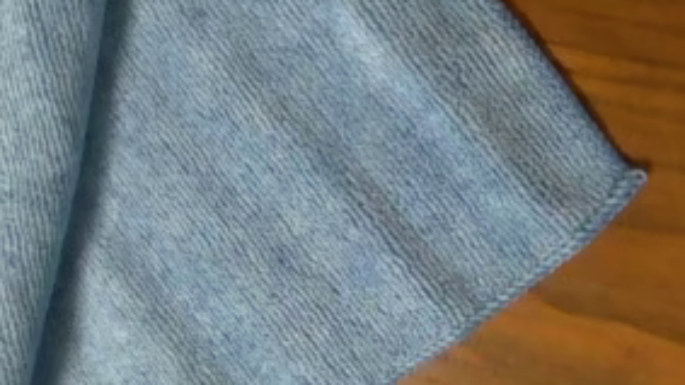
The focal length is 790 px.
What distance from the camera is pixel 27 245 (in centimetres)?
23.8

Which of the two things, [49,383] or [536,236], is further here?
[49,383]

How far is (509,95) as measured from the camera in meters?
0.212

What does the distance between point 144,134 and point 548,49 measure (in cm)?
11.7

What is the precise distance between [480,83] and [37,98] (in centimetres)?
12.9

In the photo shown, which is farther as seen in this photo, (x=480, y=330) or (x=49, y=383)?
(x=49, y=383)

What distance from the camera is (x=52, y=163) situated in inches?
9.21

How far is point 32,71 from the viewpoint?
227 mm

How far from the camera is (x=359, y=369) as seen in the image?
230 millimetres

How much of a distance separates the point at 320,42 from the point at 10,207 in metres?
0.109

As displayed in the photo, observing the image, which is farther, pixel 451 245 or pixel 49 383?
pixel 49 383

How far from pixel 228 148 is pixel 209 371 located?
0.225 ft

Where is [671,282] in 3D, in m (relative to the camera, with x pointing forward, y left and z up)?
(0.212, -0.083, -0.023)

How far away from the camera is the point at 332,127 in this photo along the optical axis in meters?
0.221

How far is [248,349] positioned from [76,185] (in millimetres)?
74

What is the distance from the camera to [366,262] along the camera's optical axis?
225 mm

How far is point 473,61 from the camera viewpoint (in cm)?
21.3

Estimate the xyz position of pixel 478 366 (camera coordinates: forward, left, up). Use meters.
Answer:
(0.224, -0.037, -0.048)

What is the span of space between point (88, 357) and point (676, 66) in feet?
0.621

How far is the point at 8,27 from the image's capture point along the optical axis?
0.737 ft

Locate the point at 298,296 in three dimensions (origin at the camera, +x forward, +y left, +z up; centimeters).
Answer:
(23.0, 1.3, -3.0)
